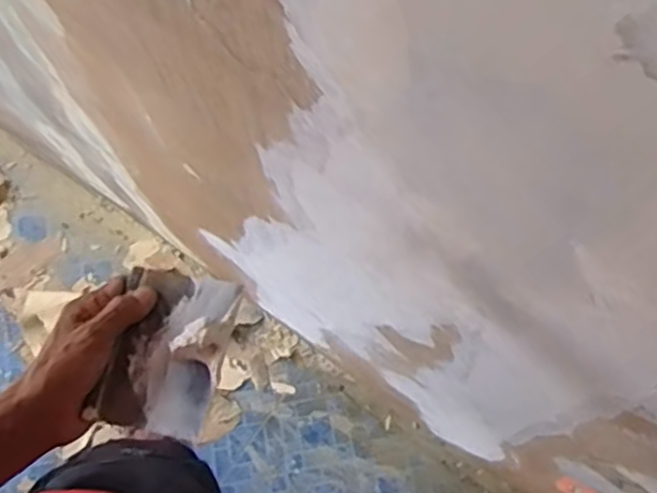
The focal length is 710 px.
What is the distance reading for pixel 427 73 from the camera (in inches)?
15.66

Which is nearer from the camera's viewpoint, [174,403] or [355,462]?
[174,403]

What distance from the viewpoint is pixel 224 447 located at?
1481 mm

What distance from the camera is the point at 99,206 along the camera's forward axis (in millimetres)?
1699

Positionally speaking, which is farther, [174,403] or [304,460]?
[304,460]

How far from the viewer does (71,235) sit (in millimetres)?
1694

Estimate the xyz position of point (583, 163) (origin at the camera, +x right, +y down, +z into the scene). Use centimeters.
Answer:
(13.5, -4.4, 37.4)

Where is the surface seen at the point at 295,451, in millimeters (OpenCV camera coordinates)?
(-68, 427, 1468)

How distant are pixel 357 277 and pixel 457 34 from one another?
519 mm

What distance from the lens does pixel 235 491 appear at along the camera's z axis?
144.8 centimetres

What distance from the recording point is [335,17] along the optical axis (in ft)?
1.358

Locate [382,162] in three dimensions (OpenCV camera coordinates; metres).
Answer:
(0.041, -0.063, 0.537)

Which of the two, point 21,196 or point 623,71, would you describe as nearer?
point 623,71

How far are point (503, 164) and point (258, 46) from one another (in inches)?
7.92

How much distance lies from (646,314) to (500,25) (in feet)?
0.788

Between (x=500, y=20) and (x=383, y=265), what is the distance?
1.436ft

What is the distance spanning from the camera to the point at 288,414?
4.918 ft

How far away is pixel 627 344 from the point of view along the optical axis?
52.3 cm

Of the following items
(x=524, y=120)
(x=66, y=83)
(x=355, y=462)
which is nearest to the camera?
(x=524, y=120)

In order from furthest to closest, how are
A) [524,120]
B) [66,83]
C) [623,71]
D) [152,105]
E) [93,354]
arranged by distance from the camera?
1. [66,83]
2. [152,105]
3. [93,354]
4. [524,120]
5. [623,71]

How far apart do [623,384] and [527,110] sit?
1.086ft

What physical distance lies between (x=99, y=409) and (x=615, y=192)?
36.9cm

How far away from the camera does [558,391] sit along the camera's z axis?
72.6 centimetres
